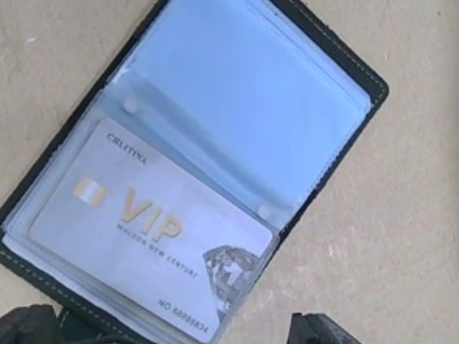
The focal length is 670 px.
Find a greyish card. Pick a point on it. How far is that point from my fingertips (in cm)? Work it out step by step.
Where the fingertips would meet: pixel (171, 323), depth: about 14.8 cm
Greyish card: pixel (134, 220), depth: about 26.3 cm
Forward = object depth - fingertip depth = 26.3 - 14.8 = 11.5 cm
Right of the fingertips: about -2.0 cm
Down from the fingertips: about -2.1 cm
Total distance = sqrt(forward^2 + right^2 + down^2) = sqrt(11.5^2 + (-2.0)^2 + (-2.1)^2) = 11.9 cm
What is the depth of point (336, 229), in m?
0.31
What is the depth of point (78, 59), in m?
0.26
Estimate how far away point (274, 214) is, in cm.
28.7
